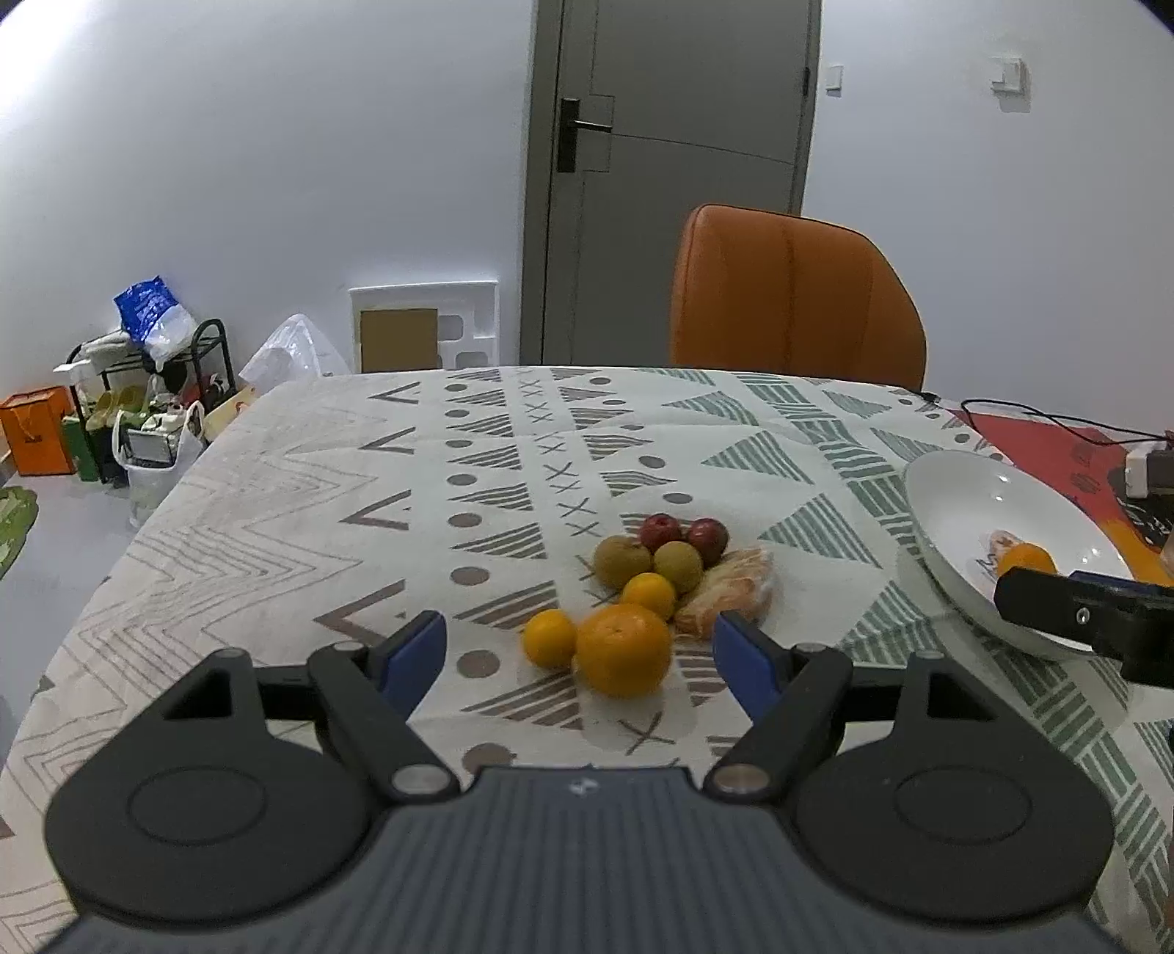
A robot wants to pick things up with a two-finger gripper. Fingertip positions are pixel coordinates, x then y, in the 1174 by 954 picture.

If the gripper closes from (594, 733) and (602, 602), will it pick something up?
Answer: Yes

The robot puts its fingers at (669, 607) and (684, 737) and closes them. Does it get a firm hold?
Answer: No

